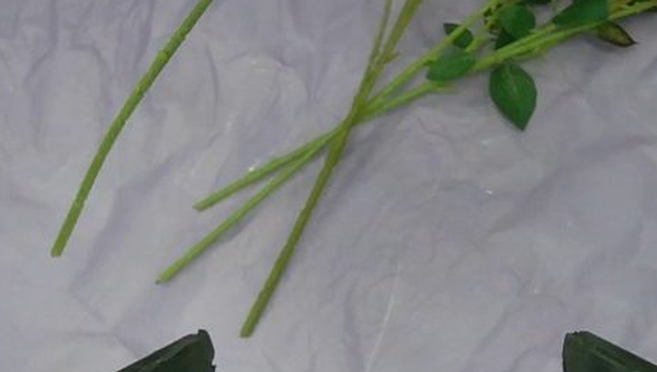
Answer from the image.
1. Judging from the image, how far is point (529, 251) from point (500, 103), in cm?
9.4cm
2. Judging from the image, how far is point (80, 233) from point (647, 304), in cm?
37.0cm
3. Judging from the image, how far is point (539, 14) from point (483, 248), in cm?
15.6cm
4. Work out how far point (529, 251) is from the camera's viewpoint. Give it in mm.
358mm
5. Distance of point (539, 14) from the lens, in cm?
38.8cm
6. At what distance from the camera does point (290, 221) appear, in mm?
405mm
